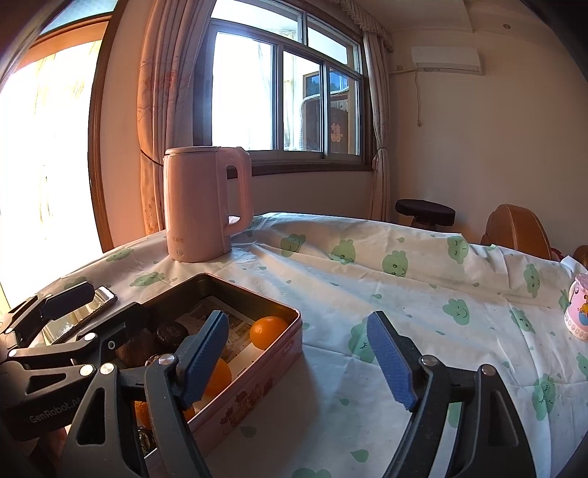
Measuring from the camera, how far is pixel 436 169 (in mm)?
1938

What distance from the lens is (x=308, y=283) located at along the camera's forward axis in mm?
322

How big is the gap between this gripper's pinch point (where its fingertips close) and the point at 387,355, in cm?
6.0

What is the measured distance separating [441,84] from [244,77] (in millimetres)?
2028

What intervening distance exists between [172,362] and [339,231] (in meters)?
0.367

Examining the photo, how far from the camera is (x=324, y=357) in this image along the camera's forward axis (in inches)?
7.98

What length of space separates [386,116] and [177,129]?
77.79 inches

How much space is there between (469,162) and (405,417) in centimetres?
248.1

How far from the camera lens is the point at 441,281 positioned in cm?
31.0

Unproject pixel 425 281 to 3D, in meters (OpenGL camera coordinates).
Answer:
(0.209, -0.045, -0.321)

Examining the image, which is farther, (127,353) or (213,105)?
(213,105)

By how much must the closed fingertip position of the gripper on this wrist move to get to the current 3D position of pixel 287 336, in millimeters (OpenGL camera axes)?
(-9, -32, -48)

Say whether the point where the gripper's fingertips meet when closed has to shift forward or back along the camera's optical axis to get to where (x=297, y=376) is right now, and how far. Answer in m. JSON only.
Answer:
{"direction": "forward", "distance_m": 0.053}

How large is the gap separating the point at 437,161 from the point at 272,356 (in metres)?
2.524

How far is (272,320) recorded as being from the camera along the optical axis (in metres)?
0.206

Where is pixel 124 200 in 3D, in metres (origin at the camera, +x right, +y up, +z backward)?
(-0.778, 0.241, -0.783)

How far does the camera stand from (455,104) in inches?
59.28

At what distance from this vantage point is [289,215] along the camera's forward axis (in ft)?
1.553

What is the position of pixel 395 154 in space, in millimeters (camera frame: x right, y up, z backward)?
(1114, 1115, -2203)

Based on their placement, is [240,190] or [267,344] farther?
[240,190]

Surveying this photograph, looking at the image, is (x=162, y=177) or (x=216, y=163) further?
(x=162, y=177)

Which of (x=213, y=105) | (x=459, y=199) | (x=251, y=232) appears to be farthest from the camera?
(x=459, y=199)

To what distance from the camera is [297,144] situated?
1.576 meters

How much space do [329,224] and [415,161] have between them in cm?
227.0

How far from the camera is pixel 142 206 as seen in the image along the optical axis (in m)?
0.845

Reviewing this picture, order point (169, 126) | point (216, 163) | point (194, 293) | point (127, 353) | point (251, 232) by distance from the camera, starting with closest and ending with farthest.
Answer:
point (127, 353), point (194, 293), point (216, 163), point (251, 232), point (169, 126)

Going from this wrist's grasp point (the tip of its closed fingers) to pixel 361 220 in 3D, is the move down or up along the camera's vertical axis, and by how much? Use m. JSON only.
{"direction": "up", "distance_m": 0.100}
